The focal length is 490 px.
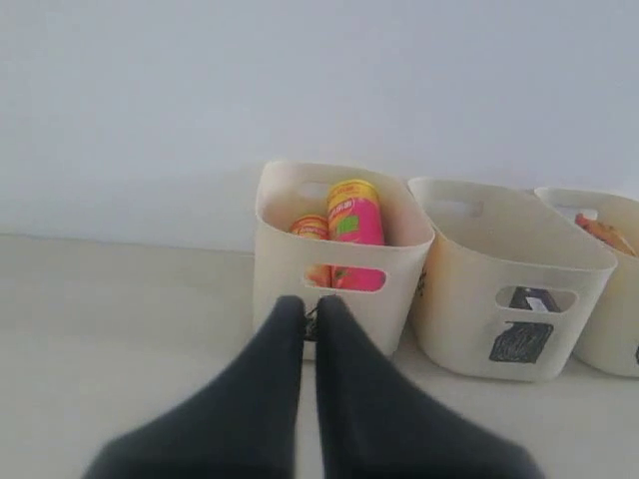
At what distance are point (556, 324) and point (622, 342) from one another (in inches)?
4.09

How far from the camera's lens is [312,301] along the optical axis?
0.356 feet

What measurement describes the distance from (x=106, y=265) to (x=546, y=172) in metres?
0.592

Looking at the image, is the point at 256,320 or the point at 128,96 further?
the point at 128,96

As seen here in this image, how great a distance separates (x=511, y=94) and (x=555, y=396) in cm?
35.6

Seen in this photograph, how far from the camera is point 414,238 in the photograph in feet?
1.708

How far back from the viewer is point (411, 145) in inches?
25.54

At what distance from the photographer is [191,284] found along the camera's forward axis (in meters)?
0.604

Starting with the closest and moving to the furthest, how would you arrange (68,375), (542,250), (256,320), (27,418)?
1. (27,418)
2. (68,375)
3. (256,320)
4. (542,250)

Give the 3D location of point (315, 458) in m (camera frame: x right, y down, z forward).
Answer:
(-0.002, 0.191, 0.392)

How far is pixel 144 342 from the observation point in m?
0.495

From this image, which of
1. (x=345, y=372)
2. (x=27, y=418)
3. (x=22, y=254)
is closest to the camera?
(x=345, y=372)

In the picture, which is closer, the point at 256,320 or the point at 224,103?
the point at 256,320

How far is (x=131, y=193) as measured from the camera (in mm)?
656

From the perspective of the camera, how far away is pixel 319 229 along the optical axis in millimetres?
623

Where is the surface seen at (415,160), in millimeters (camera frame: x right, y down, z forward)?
(132, -76, 659)

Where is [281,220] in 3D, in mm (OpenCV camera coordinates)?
(-49, 4, 655)

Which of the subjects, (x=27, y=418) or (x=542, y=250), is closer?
(x=27, y=418)

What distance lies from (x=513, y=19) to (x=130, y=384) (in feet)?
1.853

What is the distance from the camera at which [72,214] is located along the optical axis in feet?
2.177

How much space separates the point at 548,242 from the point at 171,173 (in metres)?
0.473

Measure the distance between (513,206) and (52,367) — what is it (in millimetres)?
551

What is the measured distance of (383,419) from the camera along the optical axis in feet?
0.209
